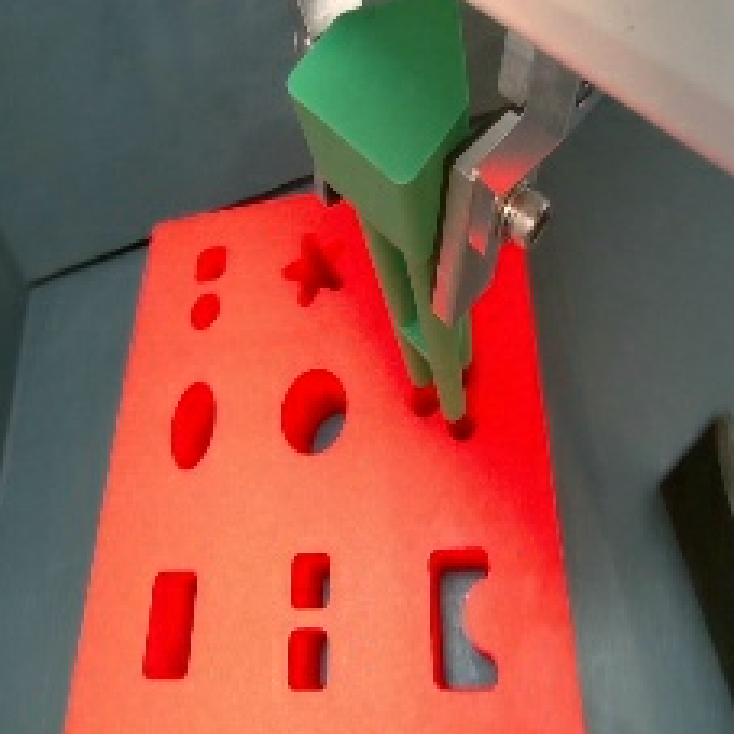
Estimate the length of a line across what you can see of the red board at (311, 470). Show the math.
Physical size ≈ 22.6 cm
Edge pixels: (111, 470), (548, 470)
Size in pixels = 548 - 111 = 437 px
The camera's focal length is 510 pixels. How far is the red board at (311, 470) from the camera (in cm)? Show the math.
Distance = focal length * physical size / size in pixels = 510 * 22.6 / 437 = 26.4 cm
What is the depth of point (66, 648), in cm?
29.8
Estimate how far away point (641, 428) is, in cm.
27.0
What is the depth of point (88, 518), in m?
0.33
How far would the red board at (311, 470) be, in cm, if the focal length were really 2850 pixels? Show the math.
Distance = focal length * physical size / size in pixels = 2850 * 22.6 / 437 = 147.4 cm
